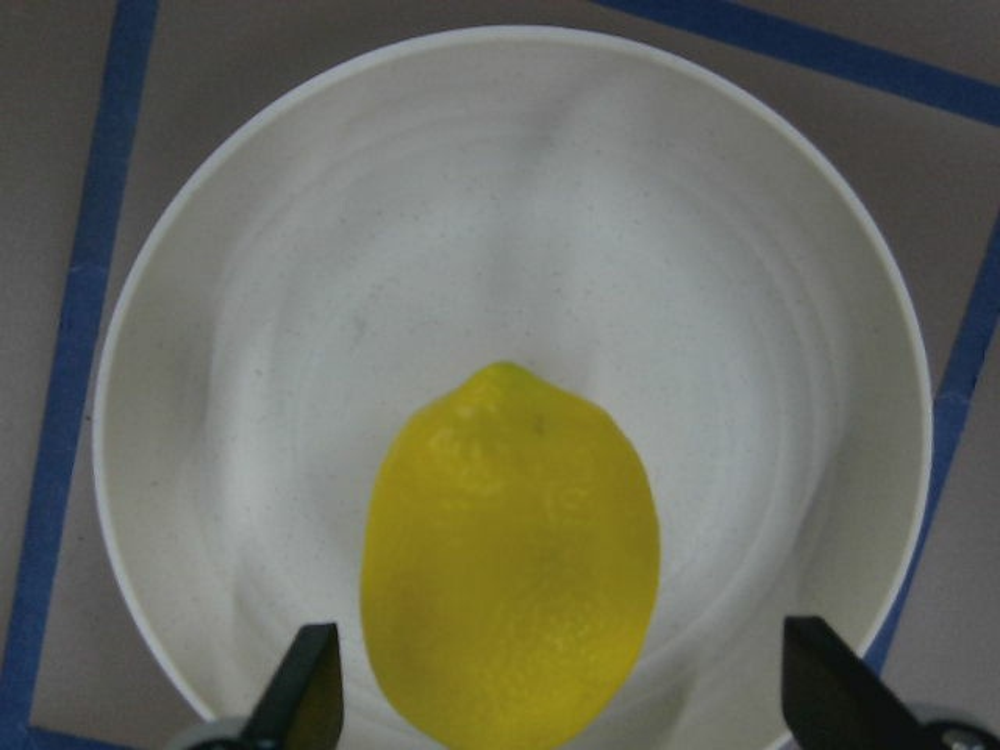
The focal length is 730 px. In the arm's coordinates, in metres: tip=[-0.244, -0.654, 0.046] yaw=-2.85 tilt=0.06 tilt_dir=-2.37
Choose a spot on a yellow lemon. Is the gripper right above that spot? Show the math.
Yellow lemon: at (511, 566)
Spot straight below the gripper: (556, 636)
Gap right in the image ~ -0.011 m
Gap up in the image ~ 0.024 m
Image right, in the arm's axes = (cos(yaw), sin(yaw)) = (cos(-2.85), sin(-2.85)) = (-0.958, -0.287)
Image up, in the arm's axes = (-sin(yaw), cos(yaw)) = (0.287, -0.958)
Move = gap right * image right + gap up * image up = -0.011 * (-0.958, -0.287) + 0.024 * (0.287, -0.958) = (0.017, -0.020) m
Target = tip + move = (-0.244, -0.654) + (0.017, -0.020) = (-0.227, -0.674) m
Distance to move = sqrt(0.017**2 + (-0.020)**2) = 0.026 m
Lined up (within 0.02 m)? 0.026 >= 0.02, so no
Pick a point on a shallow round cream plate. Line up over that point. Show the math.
Shallow round cream plate: at (567, 203)
Spot straight below the gripper: (556, 636)
Gap right in the image ~ 0.009 m
Gap up in the image ~ 0.099 m
Image right, in the arm's axes = (cos(yaw), sin(yaw)) = (cos(-2.85), sin(-2.85)) = (-0.958, -0.287)
Image up, in the arm's axes = (-sin(yaw), cos(yaw)) = (0.287, -0.958)
Move = gap right * image right + gap up * image up = 0.009 * (-0.958, -0.287) + 0.099 * (0.287, -0.958) = (0.020, -0.097) m
Target = tip + move = (-0.244, -0.654) + (0.020, -0.097) = (-0.224, -0.751) m
Distance to move = sqrt(0.020**2 + (-0.097)**2) = 0.099 m
Lined up before the move (within 0.02 m)? 0.099 >= 0.02, so no
